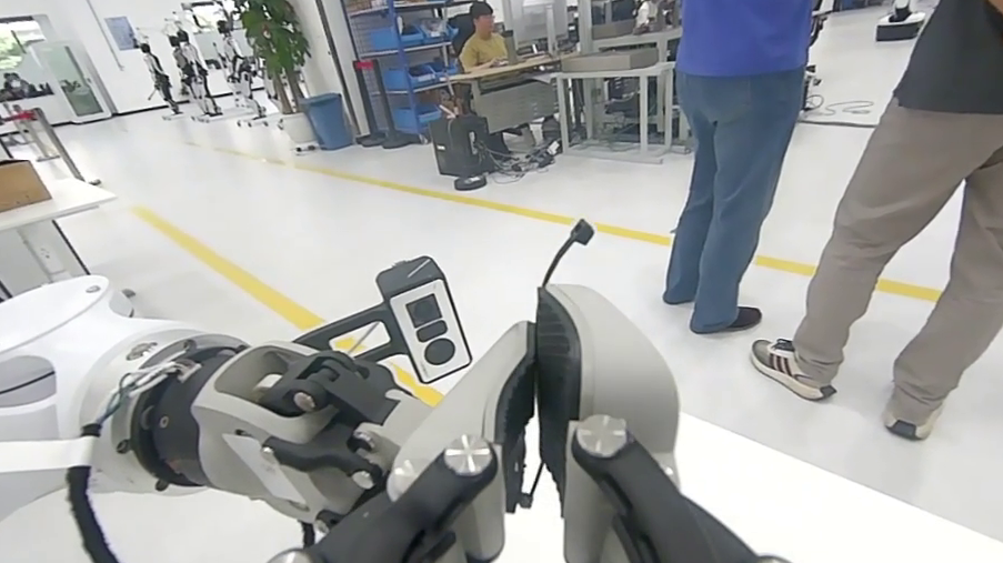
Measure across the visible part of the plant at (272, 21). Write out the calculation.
Physical span: about 52.4 cm
Edges: (245, 36), (293, 10)
Span in pixels = sqrt((293 - 245)^2 + (36 - 10)^2) = 55 px
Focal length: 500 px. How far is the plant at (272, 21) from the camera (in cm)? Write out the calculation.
Depth = focal length * physical span / span in pixels = 500 * 52.4 / 55 = 476.4 cm
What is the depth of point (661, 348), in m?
1.787
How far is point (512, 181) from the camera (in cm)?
375.1
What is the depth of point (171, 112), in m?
6.130
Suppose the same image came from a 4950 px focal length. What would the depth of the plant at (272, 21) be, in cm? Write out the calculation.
Depth = focal length * physical span / span in pixels = 4950 * 52.4 / 55 = 4716.0 cm
